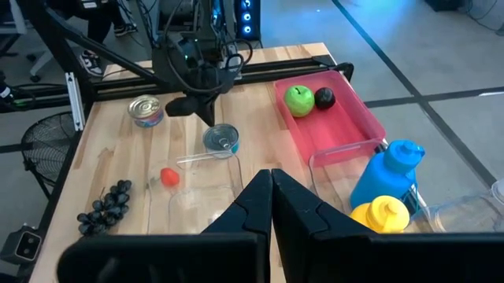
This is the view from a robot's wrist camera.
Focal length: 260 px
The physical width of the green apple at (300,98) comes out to 7.3 centimetres.
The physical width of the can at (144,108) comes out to 7.8 centimetres.
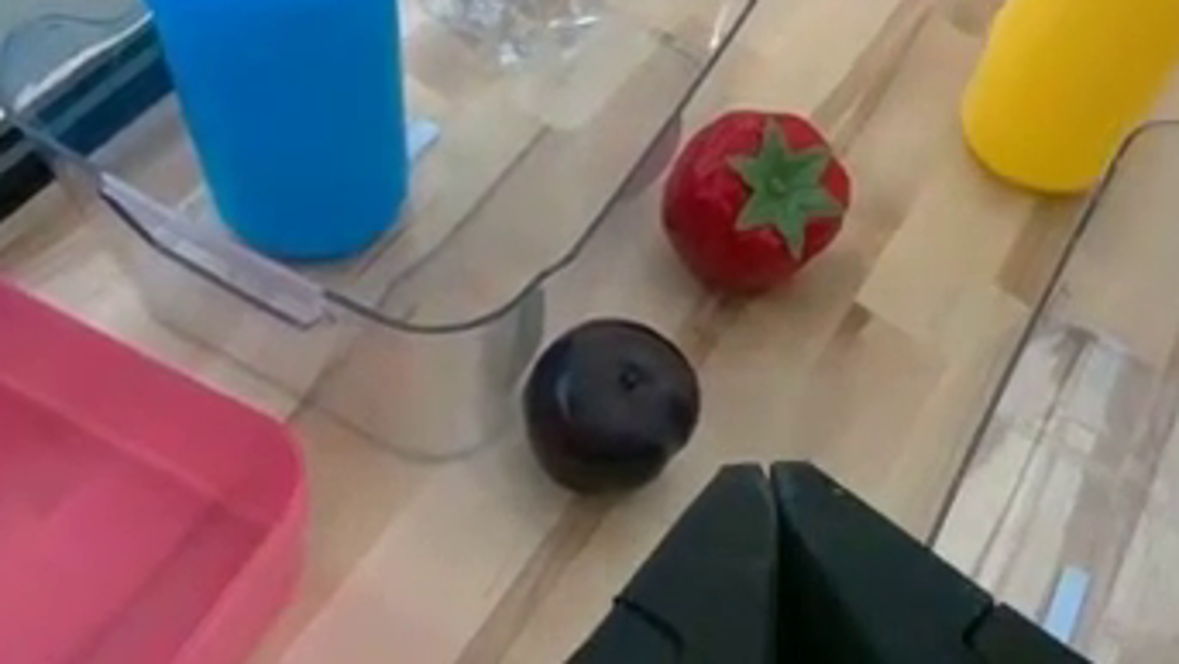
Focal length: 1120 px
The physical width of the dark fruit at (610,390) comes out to 5.6 centimetres.
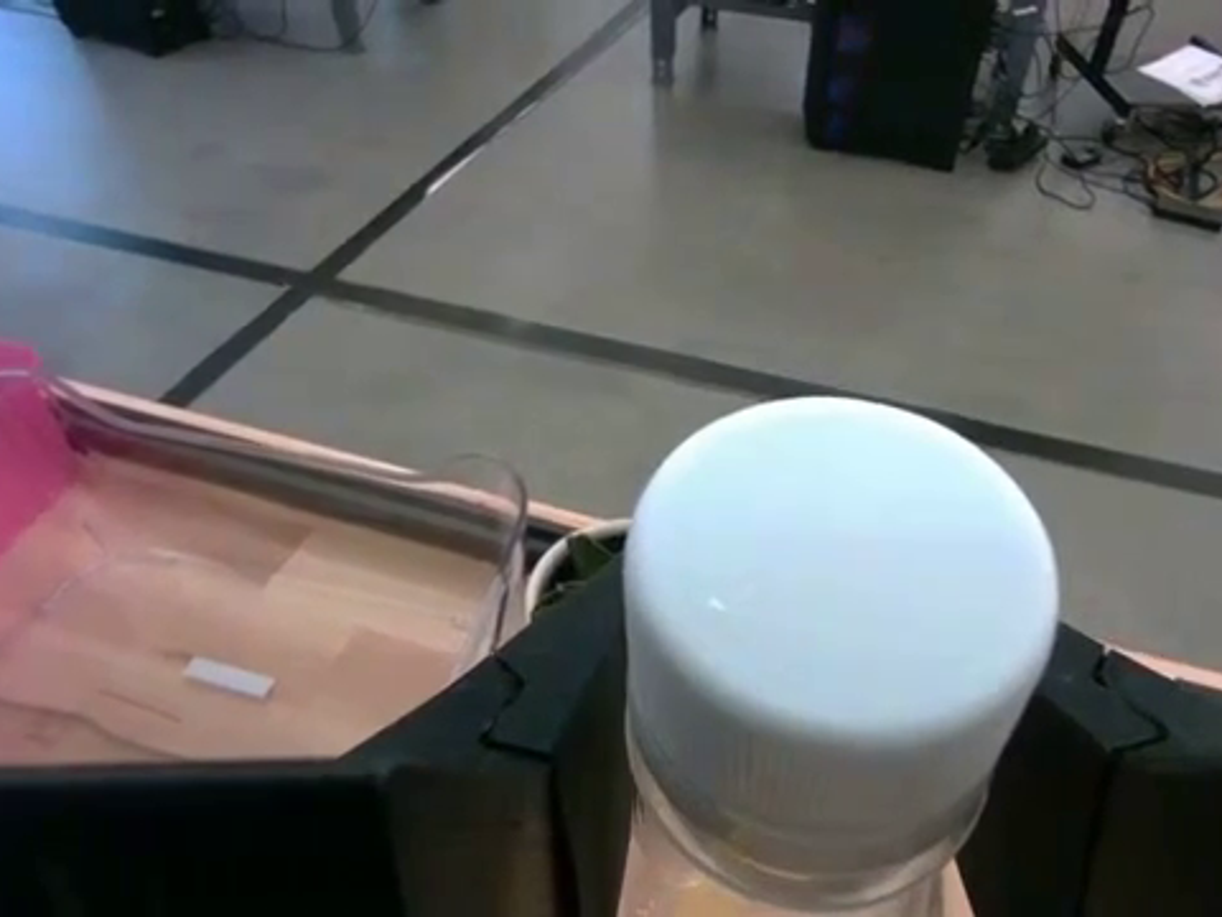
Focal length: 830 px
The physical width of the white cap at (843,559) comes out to 2.7 centimetres.
